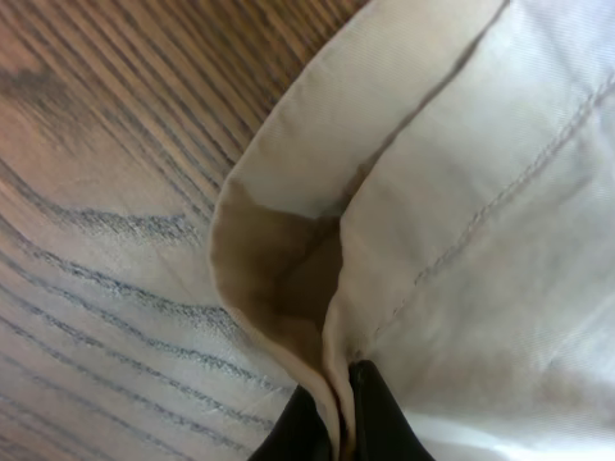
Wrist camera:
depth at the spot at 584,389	9.8 cm
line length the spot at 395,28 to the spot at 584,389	9.7 cm
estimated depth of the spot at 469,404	9.9 cm
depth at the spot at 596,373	9.7 cm
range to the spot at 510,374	9.7 cm
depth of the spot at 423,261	9.0 cm
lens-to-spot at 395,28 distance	7.8 cm
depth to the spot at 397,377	9.8 cm
